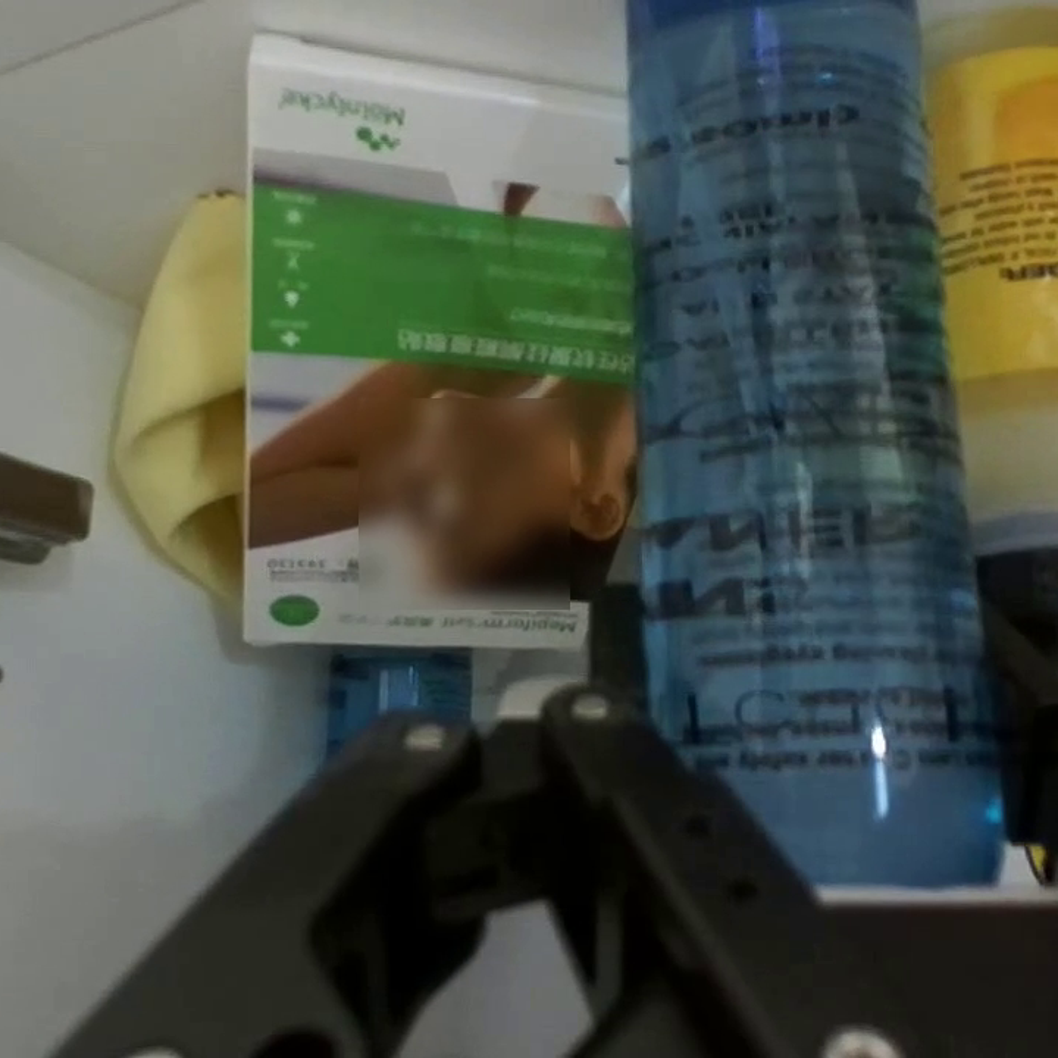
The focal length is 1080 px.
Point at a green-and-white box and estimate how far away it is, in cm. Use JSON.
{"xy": [443, 423], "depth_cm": 24.9}
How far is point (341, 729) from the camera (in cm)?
35.0
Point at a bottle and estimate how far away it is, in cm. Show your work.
Location: (808, 578)
Edge pixels: (642, 459), (954, 426)
Apparent size = √((954 - 642)² + (459 - 426)²) = 314 px
Real size ≈ 4.1 cm
Distance from the camera = focal length · real size / apparent size = 1080 · 4.1 / 314 = 14.1 cm
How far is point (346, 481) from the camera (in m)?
0.257
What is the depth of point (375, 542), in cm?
27.4
